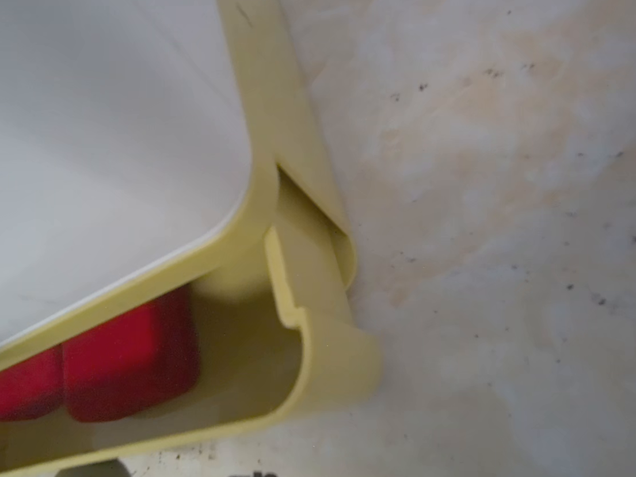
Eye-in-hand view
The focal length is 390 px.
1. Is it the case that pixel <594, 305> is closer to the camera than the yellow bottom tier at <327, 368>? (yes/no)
no
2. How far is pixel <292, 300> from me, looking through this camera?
Looks like 7.5 cm.
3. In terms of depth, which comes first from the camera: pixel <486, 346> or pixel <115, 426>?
Pixel <486, 346> is closest.
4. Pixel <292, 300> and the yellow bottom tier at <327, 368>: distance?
They're about 1.6 cm apart.
